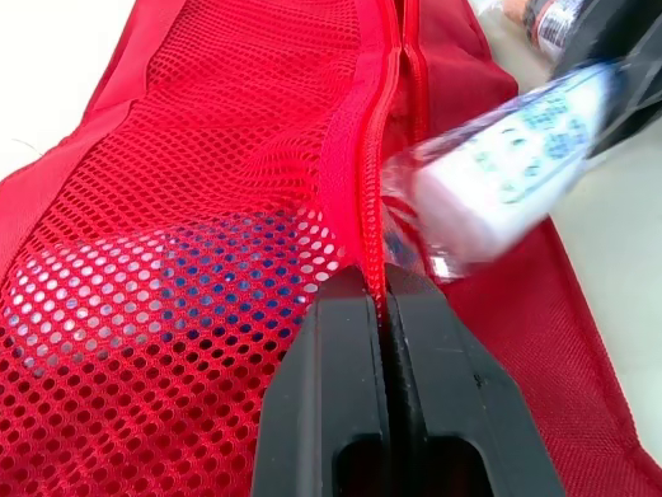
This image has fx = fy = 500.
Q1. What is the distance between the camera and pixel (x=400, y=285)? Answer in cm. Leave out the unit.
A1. 8.1

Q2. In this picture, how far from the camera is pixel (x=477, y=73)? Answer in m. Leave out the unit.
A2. 0.191

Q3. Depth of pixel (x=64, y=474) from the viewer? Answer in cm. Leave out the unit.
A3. 9.9

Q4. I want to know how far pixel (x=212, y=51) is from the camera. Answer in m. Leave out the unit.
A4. 0.213

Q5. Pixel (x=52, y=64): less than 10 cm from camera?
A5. No

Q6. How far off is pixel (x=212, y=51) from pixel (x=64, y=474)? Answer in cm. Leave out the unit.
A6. 17.4

